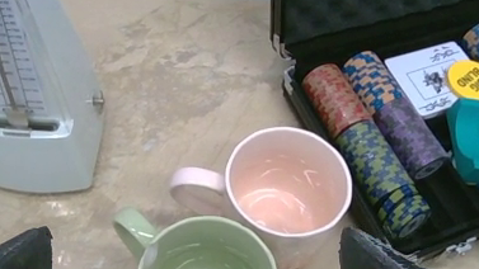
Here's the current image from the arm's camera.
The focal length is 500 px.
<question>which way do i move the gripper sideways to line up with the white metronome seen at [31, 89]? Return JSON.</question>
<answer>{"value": "left"}</answer>
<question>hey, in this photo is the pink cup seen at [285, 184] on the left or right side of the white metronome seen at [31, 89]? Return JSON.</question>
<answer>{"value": "right"}</answer>
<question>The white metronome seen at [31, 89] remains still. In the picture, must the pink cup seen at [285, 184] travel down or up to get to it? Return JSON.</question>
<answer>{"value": "up"}</answer>
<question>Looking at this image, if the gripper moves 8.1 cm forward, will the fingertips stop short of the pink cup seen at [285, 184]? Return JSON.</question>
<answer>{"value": true}</answer>
